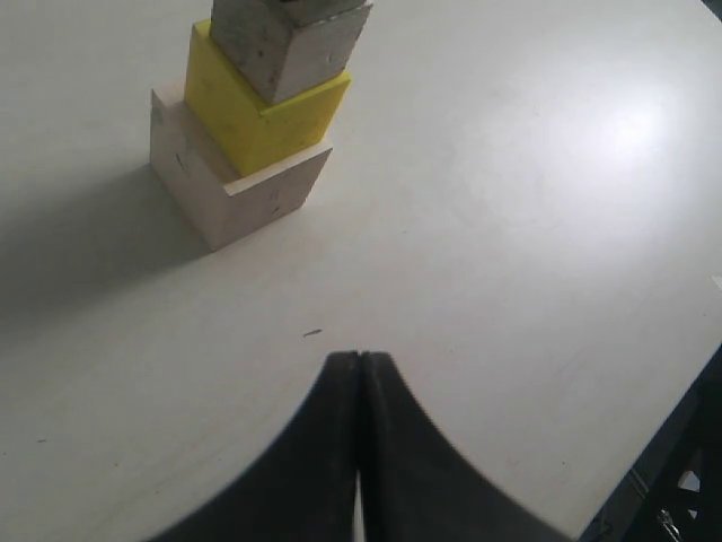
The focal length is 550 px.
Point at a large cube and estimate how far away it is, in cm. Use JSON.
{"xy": [284, 57], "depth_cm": 24.4}
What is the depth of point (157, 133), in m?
0.351
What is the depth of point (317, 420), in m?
0.086
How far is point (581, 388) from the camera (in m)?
0.432
